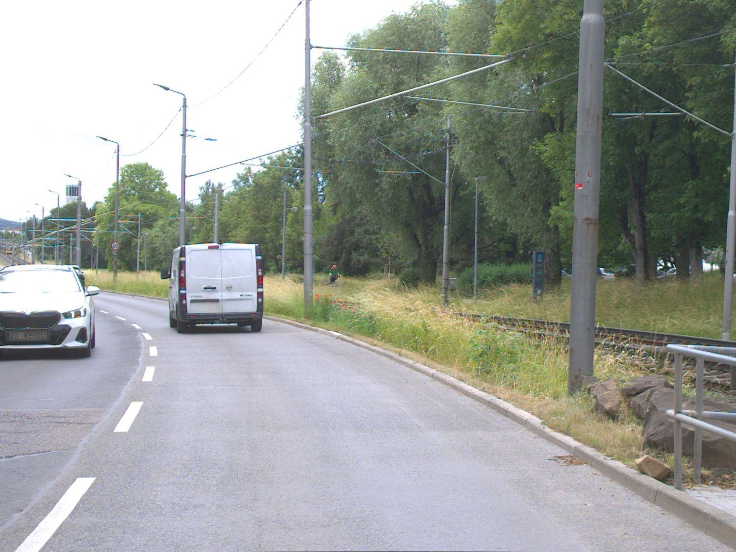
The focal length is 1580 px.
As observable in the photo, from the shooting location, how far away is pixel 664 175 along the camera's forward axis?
60.4 meters

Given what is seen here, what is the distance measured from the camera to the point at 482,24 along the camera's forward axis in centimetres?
7600

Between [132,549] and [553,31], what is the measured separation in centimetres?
5159

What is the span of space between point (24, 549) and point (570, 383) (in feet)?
30.2

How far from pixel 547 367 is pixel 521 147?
5728 cm

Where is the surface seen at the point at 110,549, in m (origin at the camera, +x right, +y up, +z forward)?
(-1.37, -1.44, 8.40)

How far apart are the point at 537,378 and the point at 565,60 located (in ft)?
143

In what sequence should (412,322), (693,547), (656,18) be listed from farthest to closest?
(656,18), (412,322), (693,547)

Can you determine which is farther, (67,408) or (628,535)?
(67,408)

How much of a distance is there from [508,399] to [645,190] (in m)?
42.1

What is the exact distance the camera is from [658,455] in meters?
10.9

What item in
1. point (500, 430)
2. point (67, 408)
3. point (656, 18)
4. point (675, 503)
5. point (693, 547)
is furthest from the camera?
point (656, 18)

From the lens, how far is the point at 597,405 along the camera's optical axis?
45.1 feet

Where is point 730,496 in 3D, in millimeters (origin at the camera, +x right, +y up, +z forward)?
(2347, -1415, 10192)

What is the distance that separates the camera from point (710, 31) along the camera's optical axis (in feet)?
159

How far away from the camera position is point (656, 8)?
5071cm

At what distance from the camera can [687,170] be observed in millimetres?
57002

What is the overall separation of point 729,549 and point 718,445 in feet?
7.03

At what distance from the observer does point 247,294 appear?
1316 inches

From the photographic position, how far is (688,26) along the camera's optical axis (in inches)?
1890

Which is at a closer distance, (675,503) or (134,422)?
(675,503)

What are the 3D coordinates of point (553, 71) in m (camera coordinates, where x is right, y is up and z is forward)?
(7.38, 8.09, 62.64)

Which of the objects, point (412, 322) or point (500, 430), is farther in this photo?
point (412, 322)
